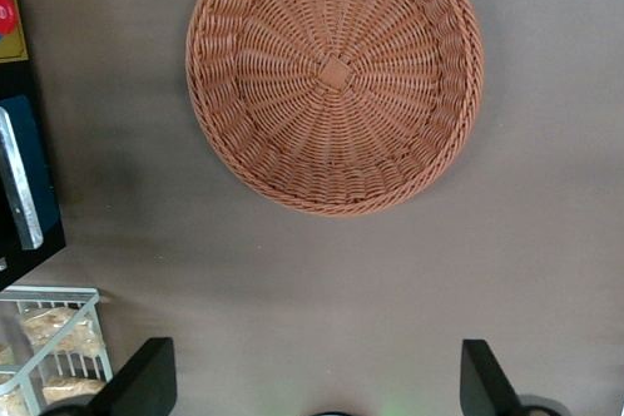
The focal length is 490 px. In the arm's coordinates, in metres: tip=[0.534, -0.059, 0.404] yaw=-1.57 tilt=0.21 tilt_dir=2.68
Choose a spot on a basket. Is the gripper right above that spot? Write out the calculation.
Basket: at (333, 59)
Spot straight below the gripper: (378, 113)
Error right in the image ≈ -0.046 m
Error up in the image ≈ 0.058 m
Image right, in the arm's axes = (cos(yaw), sin(yaw)) = (cos(-1.57), sin(-1.57)) = (0.001, -1.000)
Image up, in the arm's axes = (-sin(yaw), cos(yaw)) = (1.000, 0.001)
Move = error right × image right + error up × image up = -0.046 × (0.001, -1.000) + 0.058 × (1.000, 0.001) = (0.058, 0.046) m
Goal = tip + move = (0.534, -0.059) + (0.058, 0.046) = (0.592, -0.013) m
Length of the move = √(0.058² + 0.046²) = 0.074 m
Lined up (within 0.02 m)? 0.074 ≥ 0.02, so no
